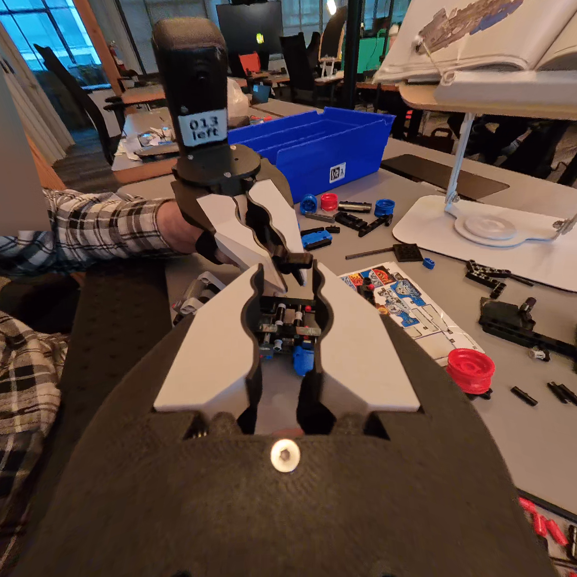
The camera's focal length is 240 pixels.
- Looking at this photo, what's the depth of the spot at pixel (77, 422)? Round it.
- about 0.19 m
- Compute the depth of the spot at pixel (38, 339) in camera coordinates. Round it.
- about 0.24 m
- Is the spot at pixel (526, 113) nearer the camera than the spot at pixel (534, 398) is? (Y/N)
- N
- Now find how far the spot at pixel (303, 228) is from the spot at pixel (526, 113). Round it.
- about 0.28 m
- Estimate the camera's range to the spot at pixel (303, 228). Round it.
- about 0.41 m
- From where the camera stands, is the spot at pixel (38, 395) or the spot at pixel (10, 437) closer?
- the spot at pixel (10, 437)
